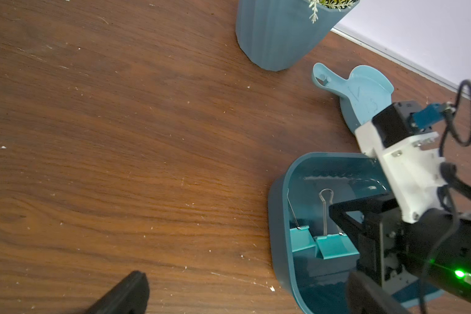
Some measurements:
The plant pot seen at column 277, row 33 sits 246 millimeters from the gripper's fingertips.
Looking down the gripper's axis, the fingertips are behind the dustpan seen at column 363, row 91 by 325 millimeters.
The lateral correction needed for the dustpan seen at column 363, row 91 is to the right.
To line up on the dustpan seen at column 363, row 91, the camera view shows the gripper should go up.
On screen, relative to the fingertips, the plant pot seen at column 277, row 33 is higher.
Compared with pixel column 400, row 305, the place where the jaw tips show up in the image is higher.
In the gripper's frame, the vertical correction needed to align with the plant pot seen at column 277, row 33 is 96 millimeters up.
